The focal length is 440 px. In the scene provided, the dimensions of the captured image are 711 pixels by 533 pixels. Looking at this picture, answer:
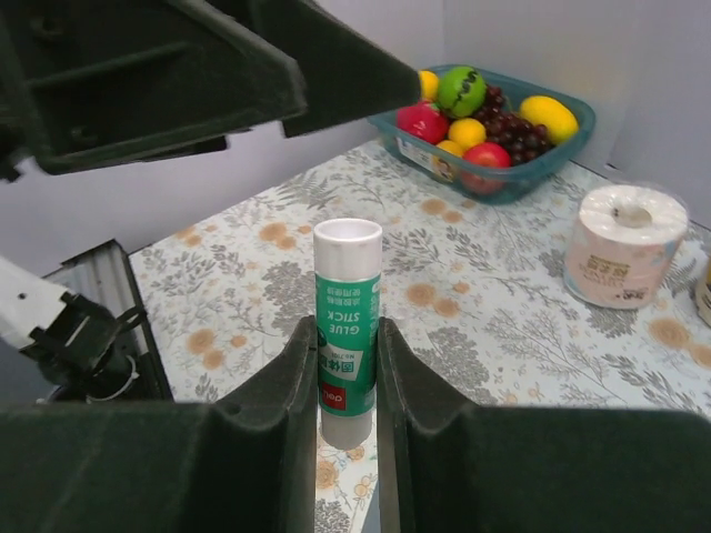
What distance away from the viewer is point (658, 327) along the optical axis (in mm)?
497

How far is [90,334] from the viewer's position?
47.3 centimetres

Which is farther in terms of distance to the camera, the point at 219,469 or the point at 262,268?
the point at 262,268

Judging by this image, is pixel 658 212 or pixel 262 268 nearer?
pixel 658 212

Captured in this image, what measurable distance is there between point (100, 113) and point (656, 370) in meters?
0.54

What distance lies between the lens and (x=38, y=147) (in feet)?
0.41

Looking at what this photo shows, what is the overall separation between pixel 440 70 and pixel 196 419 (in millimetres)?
919

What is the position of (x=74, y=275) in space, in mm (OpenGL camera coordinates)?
(-475, -8, -731)

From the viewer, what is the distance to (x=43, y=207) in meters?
0.68

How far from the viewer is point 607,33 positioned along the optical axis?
1.992 feet

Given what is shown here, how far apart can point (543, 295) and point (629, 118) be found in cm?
31.6

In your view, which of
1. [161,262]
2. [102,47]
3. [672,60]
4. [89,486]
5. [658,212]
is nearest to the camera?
[89,486]

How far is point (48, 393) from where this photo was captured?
0.57 m

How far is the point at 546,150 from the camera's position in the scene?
0.66 m

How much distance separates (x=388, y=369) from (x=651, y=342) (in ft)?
1.66

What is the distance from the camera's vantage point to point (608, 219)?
47.5 cm

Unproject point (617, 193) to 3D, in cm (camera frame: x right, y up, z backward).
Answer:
(30.3, 9.0, -50.2)
